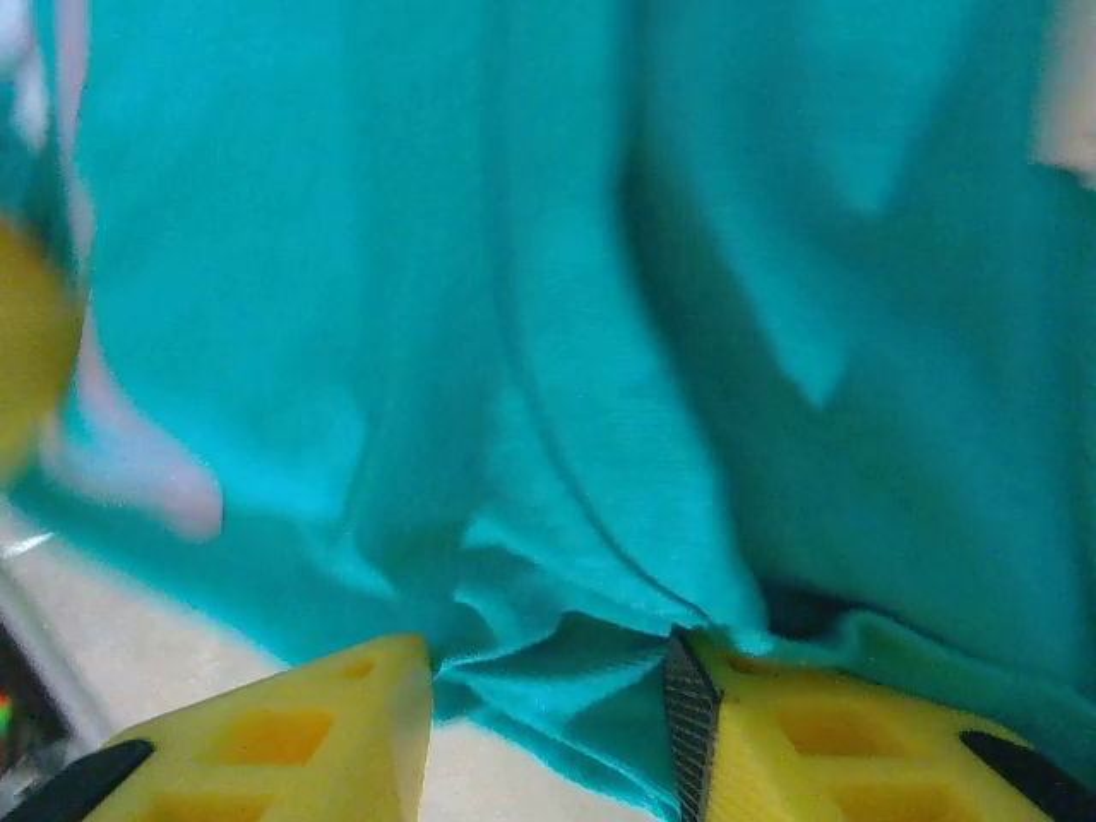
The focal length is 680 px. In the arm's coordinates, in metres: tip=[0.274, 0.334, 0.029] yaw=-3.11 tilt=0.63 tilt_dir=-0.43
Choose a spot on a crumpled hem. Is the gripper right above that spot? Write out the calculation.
Crumpled hem: at (548, 660)
Spot straight below the gripper: (587, 634)
Gap right in the picture ~ -0.005 m
Gap up in the picture ~ -0.005 m
Picture right, in the arm's axes = (cos(yaw), sin(yaw)) = (cos(-3.11), sin(-3.11)) = (-1.000, -0.032)
Picture up, in the arm's axes = (-sin(yaw), cos(yaw)) = (0.032, -1.000)
Move = gap right * picture right + gap up * picture up = -0.005 * (-1.000, -0.032) + (-0.005) * (0.032, -1.000) = (0.005, 0.005) m
Target = tip + move = (0.274, 0.334) + (0.005, 0.005) = (0.279, 0.339) m
Distance to move = sqrt(0.005**2 + 0.005**2) = 0.007 m
Lined up (within 0.02 m)? 0.007 < 0.02, so yes
